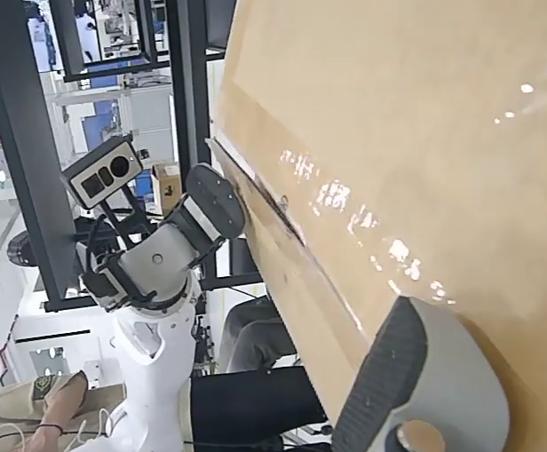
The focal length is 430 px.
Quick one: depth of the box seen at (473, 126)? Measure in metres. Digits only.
0.110

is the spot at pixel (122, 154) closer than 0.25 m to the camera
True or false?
False.

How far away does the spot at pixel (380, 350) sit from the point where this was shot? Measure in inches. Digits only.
3.8

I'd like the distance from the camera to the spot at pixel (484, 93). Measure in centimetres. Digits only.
10.2

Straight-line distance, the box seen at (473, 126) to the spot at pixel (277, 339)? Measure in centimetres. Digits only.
131.4

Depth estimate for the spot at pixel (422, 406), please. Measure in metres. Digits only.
0.080

